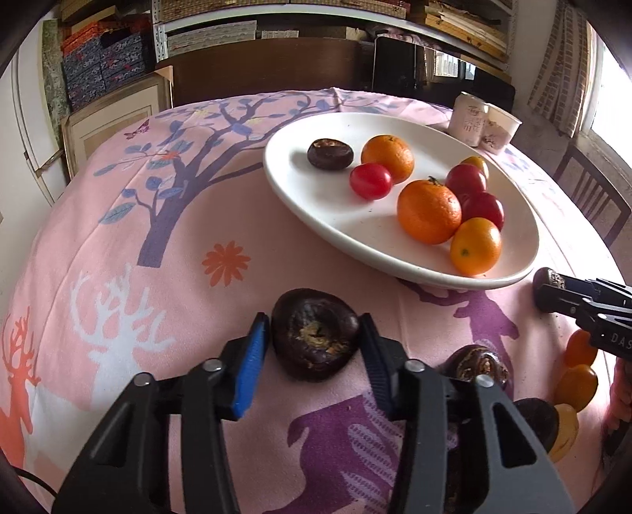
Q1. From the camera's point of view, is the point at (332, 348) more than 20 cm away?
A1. no

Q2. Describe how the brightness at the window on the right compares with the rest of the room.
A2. The window is very bright and washed out, while the rest of the room is dimmer.

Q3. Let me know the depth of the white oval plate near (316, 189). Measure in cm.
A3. 18.8 cm

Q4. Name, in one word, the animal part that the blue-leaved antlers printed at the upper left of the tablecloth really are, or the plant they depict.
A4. Tree

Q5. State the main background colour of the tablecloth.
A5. The tablecloth's background is mainly pink.

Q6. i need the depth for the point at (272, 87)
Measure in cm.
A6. 83.8 cm

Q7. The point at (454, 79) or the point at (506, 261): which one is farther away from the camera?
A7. the point at (454, 79)

